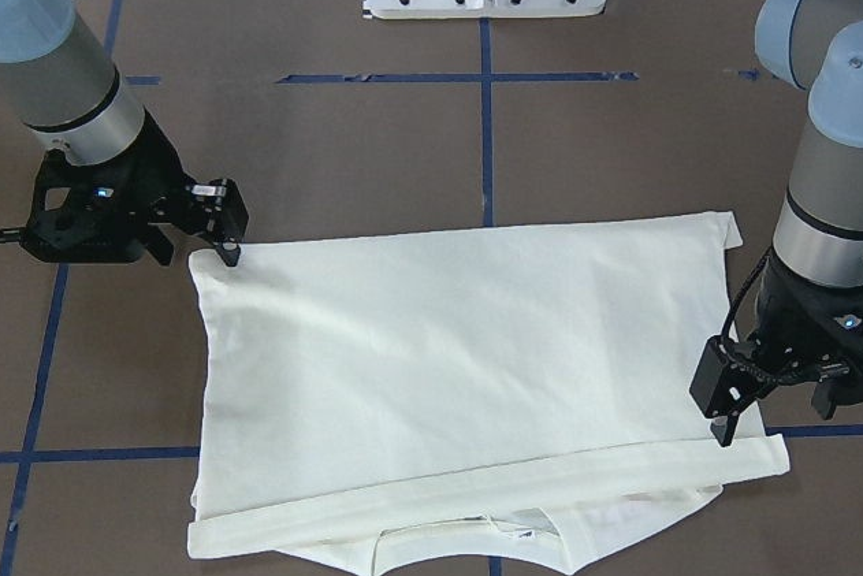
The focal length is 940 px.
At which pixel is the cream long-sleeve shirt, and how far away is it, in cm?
(375, 407), 82.9 cm
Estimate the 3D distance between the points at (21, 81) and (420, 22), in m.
0.48
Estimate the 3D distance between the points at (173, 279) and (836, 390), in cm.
61.9
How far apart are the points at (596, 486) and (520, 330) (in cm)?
16.2
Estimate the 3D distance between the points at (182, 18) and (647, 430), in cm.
66.4
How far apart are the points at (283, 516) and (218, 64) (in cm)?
49.3
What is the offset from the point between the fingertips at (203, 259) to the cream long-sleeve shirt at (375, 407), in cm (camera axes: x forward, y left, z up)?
-4.2, -16.7, -13.2
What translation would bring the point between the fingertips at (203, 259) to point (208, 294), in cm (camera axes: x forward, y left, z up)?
-1.6, -1.1, -3.3
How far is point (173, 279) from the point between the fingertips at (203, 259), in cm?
4.0
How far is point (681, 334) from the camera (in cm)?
86.5
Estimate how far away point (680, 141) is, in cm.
97.5
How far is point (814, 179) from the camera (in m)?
0.57
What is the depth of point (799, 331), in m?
0.63
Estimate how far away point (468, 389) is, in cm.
84.7
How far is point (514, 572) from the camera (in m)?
0.79
